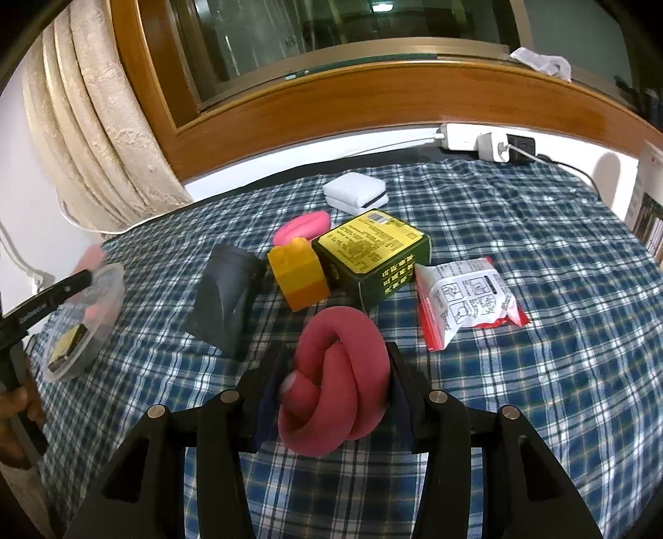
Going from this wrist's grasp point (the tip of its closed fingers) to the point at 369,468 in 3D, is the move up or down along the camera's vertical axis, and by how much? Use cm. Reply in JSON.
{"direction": "down", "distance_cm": 5.6}

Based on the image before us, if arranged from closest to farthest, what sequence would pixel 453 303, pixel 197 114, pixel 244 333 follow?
pixel 453 303, pixel 244 333, pixel 197 114

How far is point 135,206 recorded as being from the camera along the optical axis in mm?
464

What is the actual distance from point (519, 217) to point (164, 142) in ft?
1.965

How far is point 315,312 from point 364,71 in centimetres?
35.6

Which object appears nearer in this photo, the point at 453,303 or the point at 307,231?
the point at 453,303

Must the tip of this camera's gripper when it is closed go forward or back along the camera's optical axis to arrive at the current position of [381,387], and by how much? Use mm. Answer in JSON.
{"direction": "back", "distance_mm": 40}

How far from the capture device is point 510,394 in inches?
4.13

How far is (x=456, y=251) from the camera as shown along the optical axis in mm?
195

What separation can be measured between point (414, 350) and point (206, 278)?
0.504 ft

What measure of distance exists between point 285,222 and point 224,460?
275 millimetres

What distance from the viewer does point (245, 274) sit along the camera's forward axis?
185mm

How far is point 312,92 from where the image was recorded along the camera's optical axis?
12.49 inches

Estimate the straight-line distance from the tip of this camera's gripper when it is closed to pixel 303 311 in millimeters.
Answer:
64

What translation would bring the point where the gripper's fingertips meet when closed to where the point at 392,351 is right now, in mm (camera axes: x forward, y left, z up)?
(-28, -24, 7)

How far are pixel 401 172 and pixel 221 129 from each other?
1.058 feet

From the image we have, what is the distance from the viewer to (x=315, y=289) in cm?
18.2

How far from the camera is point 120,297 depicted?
0.817ft

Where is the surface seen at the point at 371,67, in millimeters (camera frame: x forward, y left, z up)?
(278, -58, 317)

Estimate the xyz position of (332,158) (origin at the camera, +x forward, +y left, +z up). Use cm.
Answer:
(40.0, -0.1, 20.8)

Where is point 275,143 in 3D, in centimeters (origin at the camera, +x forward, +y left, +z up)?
(38.9, 9.8, 23.8)

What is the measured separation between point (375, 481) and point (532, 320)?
0.137m

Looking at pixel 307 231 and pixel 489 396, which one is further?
pixel 307 231

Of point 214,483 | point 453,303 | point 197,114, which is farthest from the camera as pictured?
point 197,114

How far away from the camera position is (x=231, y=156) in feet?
1.345

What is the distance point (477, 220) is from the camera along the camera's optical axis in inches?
8.46

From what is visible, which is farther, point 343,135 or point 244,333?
point 343,135
